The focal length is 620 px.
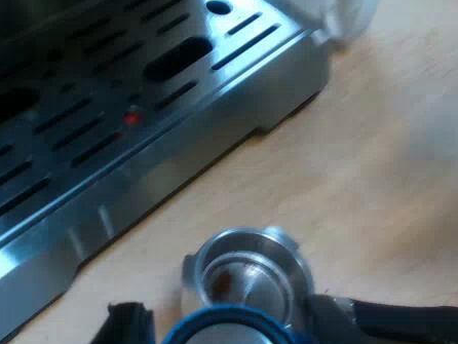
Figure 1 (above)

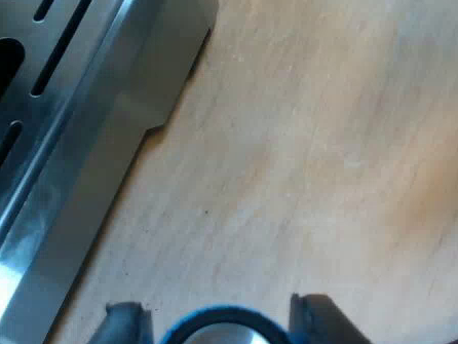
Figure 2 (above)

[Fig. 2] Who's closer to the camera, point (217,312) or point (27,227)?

Point (217,312)

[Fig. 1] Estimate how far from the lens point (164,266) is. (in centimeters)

About 36.2 cm

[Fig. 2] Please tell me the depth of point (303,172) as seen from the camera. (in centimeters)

About 27.8 cm

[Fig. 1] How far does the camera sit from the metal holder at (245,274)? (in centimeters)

About 31.3 cm

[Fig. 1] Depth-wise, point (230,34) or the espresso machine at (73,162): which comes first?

The espresso machine at (73,162)

